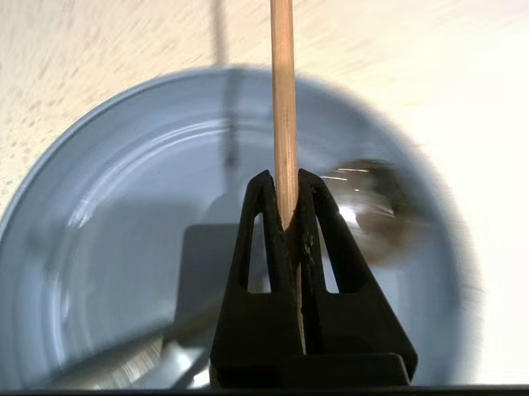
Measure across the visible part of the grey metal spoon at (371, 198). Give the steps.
Real size ≈ 4.8 cm
Edge pixels: (350, 160), (400, 251)
Size in the image = sqrt((400 - 350)^2 + (251 - 160)^2) = 104 px
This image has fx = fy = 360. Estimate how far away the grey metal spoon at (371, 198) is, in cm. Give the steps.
Depth = focal length * real size / size in the image = 360 * 4.8 / 104 = 16.6 cm
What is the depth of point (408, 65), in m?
0.200
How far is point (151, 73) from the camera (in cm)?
19.4
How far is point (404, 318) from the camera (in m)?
0.155
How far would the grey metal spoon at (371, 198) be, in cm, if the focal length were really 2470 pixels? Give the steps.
Depth = focal length * real size / size in the image = 2470 * 4.8 / 104 = 114.0 cm
